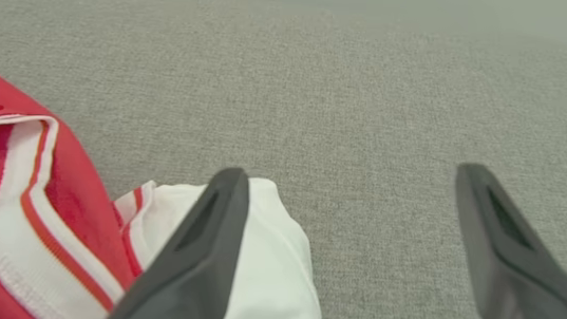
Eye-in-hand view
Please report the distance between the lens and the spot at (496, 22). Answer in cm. About 76 centimetres.
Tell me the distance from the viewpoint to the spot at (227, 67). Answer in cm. About 33 centimetres.
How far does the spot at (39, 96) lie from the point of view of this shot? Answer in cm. About 29 centimetres.
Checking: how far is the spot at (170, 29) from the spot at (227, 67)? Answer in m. About 0.07 metres.
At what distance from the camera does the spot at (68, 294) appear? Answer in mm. About 157 millimetres.
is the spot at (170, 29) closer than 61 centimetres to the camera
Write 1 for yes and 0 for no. 1
